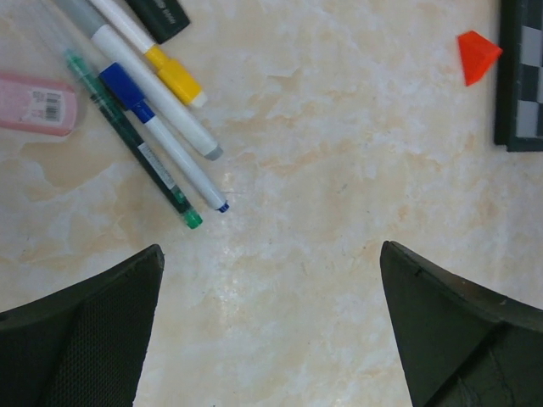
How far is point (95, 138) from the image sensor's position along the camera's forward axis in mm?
200

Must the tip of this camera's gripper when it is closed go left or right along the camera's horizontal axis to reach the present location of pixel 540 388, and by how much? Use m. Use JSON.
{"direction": "right", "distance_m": 0.044}

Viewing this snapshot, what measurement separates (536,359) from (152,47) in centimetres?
21.0

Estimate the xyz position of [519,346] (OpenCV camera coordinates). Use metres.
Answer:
(0.044, 0.026, 0.065)

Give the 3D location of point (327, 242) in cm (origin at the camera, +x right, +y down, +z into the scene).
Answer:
(4.3, 3.0, 28.6)

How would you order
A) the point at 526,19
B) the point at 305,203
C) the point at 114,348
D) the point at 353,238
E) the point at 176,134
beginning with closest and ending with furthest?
the point at 114,348, the point at 176,134, the point at 305,203, the point at 353,238, the point at 526,19

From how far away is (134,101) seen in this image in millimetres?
197

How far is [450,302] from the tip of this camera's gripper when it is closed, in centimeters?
7.4

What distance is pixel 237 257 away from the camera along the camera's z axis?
250 millimetres

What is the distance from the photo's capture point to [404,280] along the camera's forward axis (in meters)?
0.12

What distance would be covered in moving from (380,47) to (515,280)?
325 millimetres

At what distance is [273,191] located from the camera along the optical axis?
25.8cm

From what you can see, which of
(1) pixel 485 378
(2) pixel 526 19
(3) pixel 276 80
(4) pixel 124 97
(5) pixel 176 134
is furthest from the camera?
(2) pixel 526 19

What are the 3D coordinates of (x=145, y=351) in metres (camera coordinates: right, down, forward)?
(-0.044, 0.052, 0.128)

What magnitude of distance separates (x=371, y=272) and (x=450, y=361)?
227 millimetres

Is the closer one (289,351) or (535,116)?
(289,351)

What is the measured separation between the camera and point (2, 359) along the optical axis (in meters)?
0.06

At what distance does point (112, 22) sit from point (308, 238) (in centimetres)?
18.6

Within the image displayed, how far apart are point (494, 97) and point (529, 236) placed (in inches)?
7.10

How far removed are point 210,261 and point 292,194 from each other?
0.246 ft

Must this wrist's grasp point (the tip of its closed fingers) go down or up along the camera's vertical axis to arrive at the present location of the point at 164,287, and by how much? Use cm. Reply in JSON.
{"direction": "down", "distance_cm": 3.2}

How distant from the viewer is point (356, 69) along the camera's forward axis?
0.930 feet

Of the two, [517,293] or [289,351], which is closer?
[289,351]

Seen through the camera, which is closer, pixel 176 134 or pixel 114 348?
pixel 114 348

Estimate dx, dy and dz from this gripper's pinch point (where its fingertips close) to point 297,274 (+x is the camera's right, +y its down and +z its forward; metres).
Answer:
(0.018, 0.034, 0.126)

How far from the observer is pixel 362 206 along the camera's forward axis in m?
0.30

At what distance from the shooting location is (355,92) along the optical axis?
0.935ft
